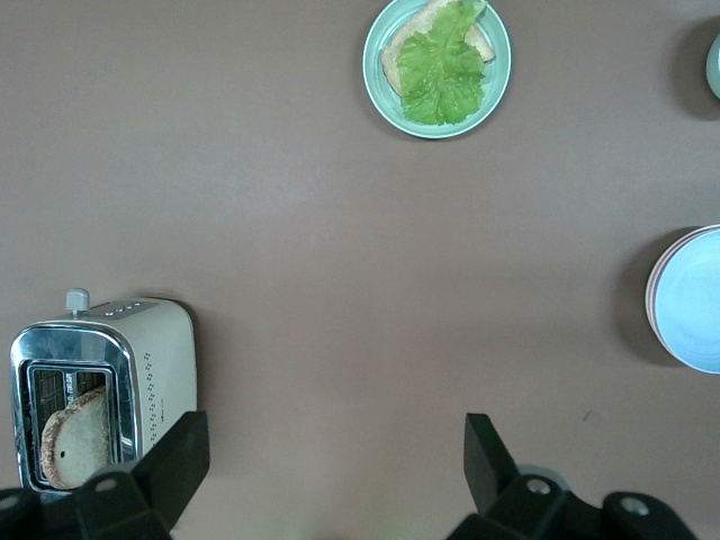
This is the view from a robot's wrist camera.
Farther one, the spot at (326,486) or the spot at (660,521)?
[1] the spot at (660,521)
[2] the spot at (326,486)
2
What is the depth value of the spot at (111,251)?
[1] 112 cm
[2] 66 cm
2
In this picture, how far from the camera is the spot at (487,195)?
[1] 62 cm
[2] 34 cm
1
